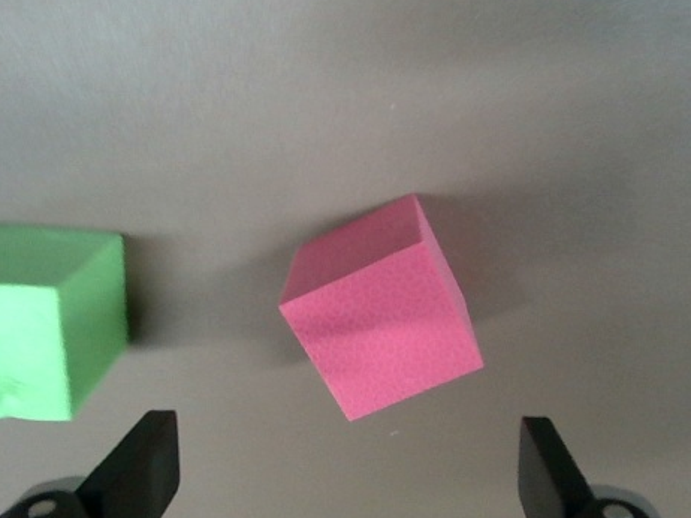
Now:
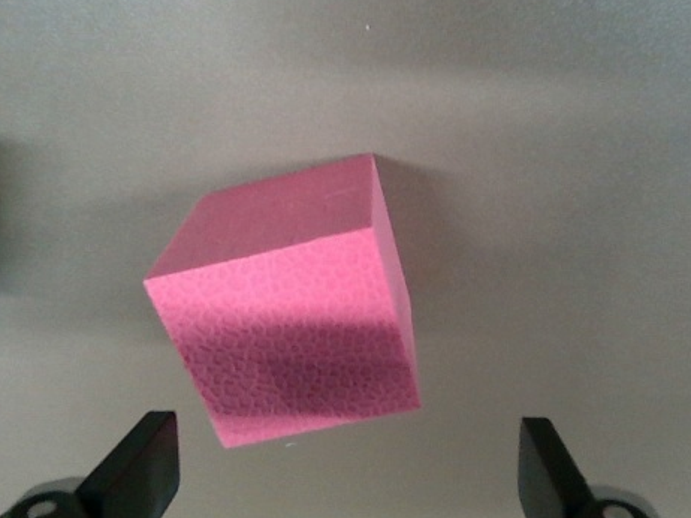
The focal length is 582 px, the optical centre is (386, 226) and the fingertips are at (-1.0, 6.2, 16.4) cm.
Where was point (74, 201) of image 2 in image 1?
[209, 268]
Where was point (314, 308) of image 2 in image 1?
[395, 305]
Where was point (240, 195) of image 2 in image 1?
[326, 240]
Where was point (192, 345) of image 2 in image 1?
[316, 346]
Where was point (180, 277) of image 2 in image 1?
[302, 300]
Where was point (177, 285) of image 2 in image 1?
[301, 305]
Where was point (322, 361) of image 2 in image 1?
[406, 342]
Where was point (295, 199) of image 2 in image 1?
[366, 234]
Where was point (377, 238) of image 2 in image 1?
[429, 249]
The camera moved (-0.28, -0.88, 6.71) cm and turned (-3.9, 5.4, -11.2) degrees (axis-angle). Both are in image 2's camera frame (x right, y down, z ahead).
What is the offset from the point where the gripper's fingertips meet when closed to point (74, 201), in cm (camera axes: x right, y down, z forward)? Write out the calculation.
Same point in image 1: (209, 268)
Lens distortion: small
With the camera's turn undone = (209, 268) rotated by (3.9, -5.4, 11.2) degrees = (146, 187)
Shift in x = 146 - 74 = 72 px
Pixels from centre = 146 - 386 = -240 px
Depth = (focal length * move right - pixels from centre * move ahead) / shift = (582 * (-0.28) - (-240) * 6.71) / 72 = (-162.96 - (-1610.4)) / 72 = 1447.44 / 72 = 20.1 cm
Right of the camera = (x - centre x) * depth / focal length = (74 - 386) * 20.1 / 582 = -10.8 cm
Down from the camera = (y - centre y) * depth / focal length = (201 - 226) * 20.1 / 582 = -0.9 cm
From the fingertips = (right, down, depth) - fingertips = (-10.8, -0.9, 20.1) - (-1.0, 6.2, 16.4) = (-9.8, -7.1, 3.7) cm
Between the fingers? no
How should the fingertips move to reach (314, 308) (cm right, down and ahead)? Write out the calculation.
Same point in image 1: (395, 305)
Lens distortion: small
With the camera's turn undone = (395, 305) rotated by (3.9, -5.4, 11.2) degrees = (329, 260)
Shift in y = 260 - 308 = -48 px
Pixels from centre = 260 - 226 = 34 px
Depth = (focal length * move down - pixels from centre * move ahead) / shift = (582 * (-0.88) - 34 * 6.71) / (-48) = (-512.16 - 228.14) / (-48) = -740.3 / (-48) = 15.4 cm
Right of the camera = (x - centre x) * depth / focal length = (314 - 386) * 15.4 / 582 = -1.9 cm
Down from the camera = (y - centre y) * depth / focal length = (308 - 226) * 15.4 / 582 = 2.2 cm
From the fingertips = (right, down, depth) - fingertips = (-1.9, 2.2, 15.4) - (-1.0, 6.2, 16.4) = (-0.9, -4.0, -1.0) cm
Between the fingers? no
